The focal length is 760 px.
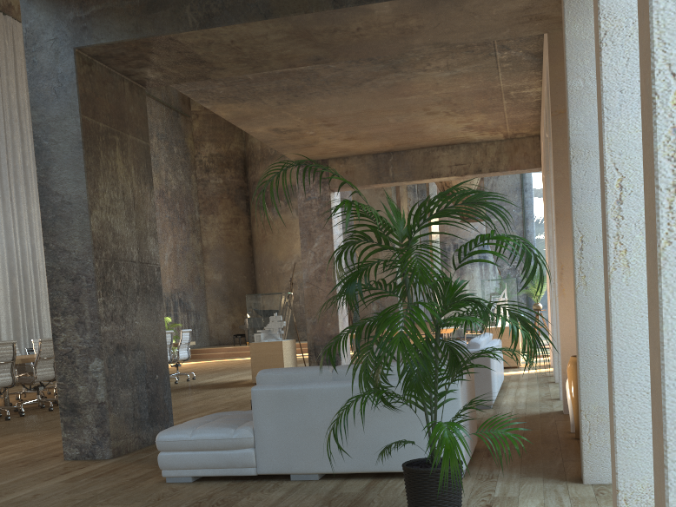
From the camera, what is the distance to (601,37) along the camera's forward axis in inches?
94.4

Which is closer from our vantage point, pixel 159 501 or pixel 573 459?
pixel 159 501

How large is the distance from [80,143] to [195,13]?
4.45ft

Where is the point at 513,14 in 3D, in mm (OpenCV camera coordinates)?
(1353, -1807, 6166)

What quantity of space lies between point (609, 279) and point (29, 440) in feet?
22.5

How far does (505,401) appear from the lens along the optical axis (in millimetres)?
8227

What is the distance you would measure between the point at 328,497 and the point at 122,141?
4.02 meters

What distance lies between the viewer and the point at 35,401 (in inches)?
426

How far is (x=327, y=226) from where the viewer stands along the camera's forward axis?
13819 millimetres

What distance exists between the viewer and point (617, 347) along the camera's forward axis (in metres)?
2.32

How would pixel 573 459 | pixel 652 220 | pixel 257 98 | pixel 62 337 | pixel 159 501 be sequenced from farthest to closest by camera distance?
pixel 257 98
pixel 62 337
pixel 573 459
pixel 159 501
pixel 652 220

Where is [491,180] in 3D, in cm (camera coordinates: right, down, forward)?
(385, -181, 1954)

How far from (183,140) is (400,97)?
19.5 m

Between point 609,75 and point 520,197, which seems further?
point 520,197

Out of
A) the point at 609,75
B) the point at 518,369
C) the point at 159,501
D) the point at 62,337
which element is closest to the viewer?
the point at 609,75

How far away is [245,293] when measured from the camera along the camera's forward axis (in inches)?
1172

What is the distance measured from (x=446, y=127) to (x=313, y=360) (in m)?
4.67

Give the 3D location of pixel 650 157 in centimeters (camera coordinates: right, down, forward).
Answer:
(59, -18, 147)

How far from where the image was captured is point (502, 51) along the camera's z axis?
8830 millimetres

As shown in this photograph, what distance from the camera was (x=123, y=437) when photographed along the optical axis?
20.8ft

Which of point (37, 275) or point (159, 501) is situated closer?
point (159, 501)

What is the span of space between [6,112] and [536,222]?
98.6 ft

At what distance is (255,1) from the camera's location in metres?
6.06
